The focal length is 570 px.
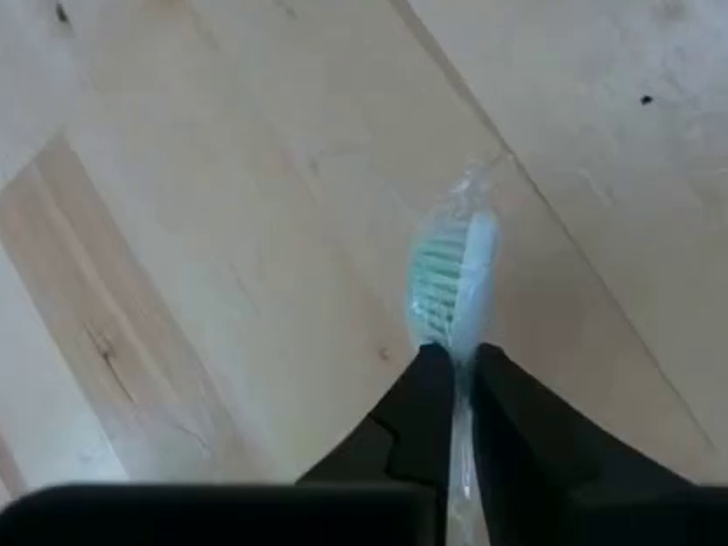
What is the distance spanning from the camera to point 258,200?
140mm

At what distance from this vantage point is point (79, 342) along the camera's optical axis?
163 millimetres

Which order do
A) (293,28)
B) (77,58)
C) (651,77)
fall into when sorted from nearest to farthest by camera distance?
1. (651,77)
2. (293,28)
3. (77,58)

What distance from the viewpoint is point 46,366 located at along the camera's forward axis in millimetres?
168

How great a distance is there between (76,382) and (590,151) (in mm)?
148

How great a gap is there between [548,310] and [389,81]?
0.06m

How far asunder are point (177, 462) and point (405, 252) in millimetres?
84

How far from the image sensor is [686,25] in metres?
0.10

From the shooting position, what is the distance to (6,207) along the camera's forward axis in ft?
0.56

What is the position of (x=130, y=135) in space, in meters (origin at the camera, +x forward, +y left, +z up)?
(0.152, 0.061, 0.036)

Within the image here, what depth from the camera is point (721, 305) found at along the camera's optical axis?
10.4 cm

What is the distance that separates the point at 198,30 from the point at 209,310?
70 mm

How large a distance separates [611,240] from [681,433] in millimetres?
41

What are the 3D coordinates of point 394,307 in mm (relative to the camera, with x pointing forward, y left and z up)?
(129, -7, -8)

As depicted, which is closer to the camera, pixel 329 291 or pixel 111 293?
pixel 329 291

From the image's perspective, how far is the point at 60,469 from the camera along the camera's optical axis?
6.64 inches

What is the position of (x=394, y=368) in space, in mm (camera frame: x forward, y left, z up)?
(129, -7, -22)

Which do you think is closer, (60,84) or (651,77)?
(651,77)

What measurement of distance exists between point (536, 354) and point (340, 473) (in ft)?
0.23

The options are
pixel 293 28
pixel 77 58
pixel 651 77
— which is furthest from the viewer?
pixel 77 58

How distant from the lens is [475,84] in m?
0.12

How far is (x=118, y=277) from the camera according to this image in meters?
0.16

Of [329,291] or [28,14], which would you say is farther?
[28,14]
